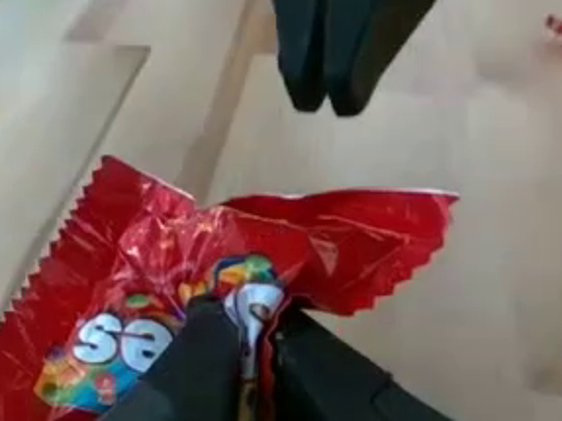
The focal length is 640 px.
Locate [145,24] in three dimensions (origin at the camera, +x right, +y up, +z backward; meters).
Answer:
(-0.061, 0.084, -0.281)

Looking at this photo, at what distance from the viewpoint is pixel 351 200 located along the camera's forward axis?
0.352ft

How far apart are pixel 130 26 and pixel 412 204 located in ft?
0.70

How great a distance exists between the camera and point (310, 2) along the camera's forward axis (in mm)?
106

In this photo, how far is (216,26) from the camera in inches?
11.09

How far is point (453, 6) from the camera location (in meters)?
0.30

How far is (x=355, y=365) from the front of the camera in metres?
0.08

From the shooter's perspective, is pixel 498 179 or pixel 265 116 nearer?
pixel 498 179

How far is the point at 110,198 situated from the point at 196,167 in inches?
3.31

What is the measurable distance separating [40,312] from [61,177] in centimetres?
10.2

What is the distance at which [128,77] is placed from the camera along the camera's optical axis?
249mm

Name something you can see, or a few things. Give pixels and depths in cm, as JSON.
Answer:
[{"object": "red packet", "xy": [155, 273], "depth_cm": 11.4}]

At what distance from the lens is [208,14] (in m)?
0.29

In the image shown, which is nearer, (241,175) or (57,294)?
(57,294)

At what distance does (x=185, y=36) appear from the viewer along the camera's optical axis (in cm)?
27.4

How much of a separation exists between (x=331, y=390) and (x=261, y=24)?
9.19 inches

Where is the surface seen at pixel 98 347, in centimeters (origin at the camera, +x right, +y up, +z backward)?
(-3.1, -2.3, -10.5)
